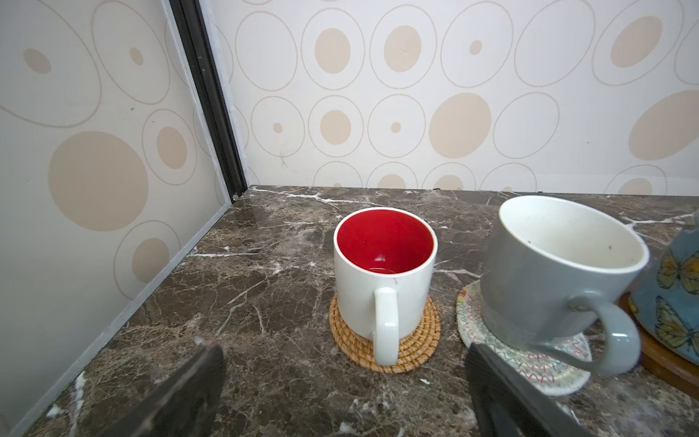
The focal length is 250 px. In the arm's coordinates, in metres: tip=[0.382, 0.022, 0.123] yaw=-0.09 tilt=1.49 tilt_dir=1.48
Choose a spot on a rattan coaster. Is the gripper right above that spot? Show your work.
Rattan coaster: pixel (416, 341)
Going straight down, the gripper lands: below the image
Gap right in the image ≈ 0.061 m
Gap up in the image ≈ 0.079 m
Image right, in the arm's axes = (cos(yaw), sin(yaw)) = (cos(-0.09), sin(-0.09)) = (0.996, -0.090)
Image up, in the arm's axes = (-sin(yaw), cos(yaw)) = (0.090, 0.996)
Move = gap right · image right + gap up · image up = 0.061 · (0.996, -0.090) + 0.079 · (0.090, 0.996) = (0.068, 0.073) m
New position = tip + move = (0.382, 0.022) + (0.068, 0.073) = (0.450, 0.095) m
Length of the move = √(0.068² + 0.073²) = 0.100 m
Lined up (within 0.02 m)? 0.100 ≥ 0.02, so no
